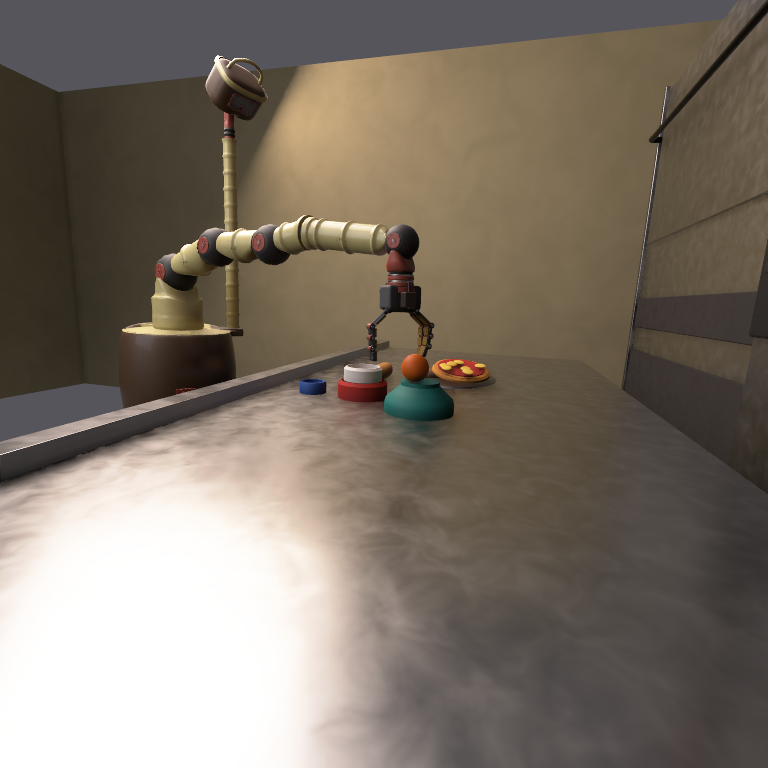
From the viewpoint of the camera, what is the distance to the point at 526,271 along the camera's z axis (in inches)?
137.63

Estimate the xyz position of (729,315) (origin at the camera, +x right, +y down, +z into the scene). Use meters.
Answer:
(1.140, -0.226, 1.431)

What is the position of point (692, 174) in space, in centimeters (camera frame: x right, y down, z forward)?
(131.6, -89.4, 185.1)

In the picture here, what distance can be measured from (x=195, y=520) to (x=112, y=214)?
16.599 ft

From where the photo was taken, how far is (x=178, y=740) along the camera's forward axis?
0.893 ft

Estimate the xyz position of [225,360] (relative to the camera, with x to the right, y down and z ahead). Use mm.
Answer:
(-537, -80, 1471)

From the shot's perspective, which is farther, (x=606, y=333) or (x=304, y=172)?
(x=304, y=172)

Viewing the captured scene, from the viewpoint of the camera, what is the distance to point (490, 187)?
3462 mm

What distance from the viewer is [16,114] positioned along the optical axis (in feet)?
13.255

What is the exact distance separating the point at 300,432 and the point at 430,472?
0.316 metres

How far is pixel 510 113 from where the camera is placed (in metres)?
3.336

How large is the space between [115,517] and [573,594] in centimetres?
53.1

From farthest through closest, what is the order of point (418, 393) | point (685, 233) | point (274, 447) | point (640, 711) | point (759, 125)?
1. point (685, 233)
2. point (759, 125)
3. point (418, 393)
4. point (274, 447)
5. point (640, 711)

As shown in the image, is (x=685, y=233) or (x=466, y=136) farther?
(x=466, y=136)

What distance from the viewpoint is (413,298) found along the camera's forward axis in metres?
1.009

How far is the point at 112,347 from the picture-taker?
475.3 centimetres

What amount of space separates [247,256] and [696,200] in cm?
180.5

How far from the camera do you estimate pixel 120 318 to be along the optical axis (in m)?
4.657

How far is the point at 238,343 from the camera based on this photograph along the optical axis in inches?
170.10

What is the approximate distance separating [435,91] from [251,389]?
3325 mm

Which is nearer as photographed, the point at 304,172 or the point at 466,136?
the point at 466,136

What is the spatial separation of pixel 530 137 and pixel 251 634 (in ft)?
12.590

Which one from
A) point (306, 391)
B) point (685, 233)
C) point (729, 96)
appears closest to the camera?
point (306, 391)
